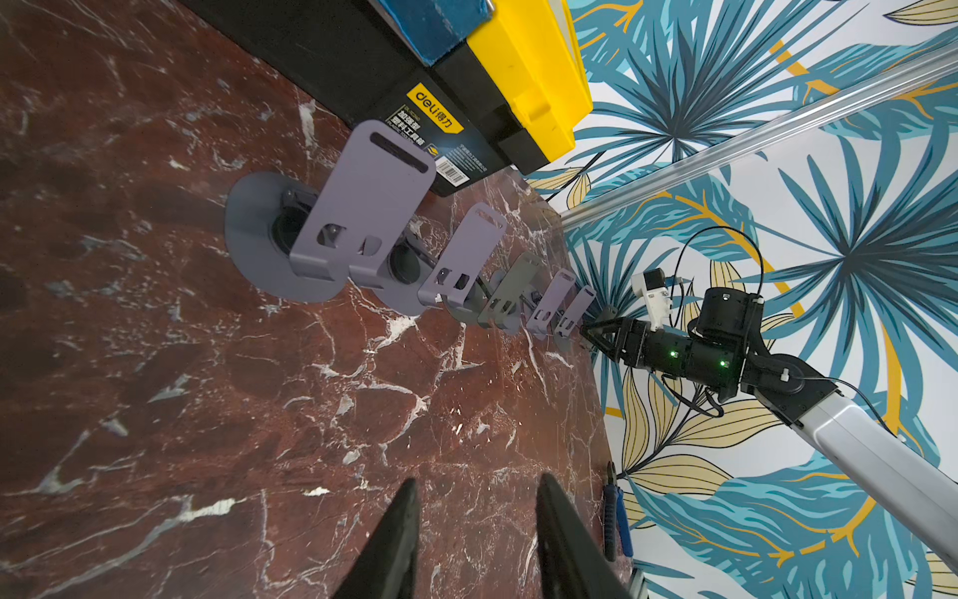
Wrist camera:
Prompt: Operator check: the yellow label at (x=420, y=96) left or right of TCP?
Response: left

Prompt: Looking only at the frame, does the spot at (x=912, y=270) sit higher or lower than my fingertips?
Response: higher

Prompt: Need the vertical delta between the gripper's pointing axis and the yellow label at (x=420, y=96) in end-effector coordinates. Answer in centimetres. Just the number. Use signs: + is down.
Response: -10.1

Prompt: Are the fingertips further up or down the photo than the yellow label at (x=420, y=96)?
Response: down

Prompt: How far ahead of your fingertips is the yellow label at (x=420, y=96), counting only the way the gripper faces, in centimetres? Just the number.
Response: 24.0

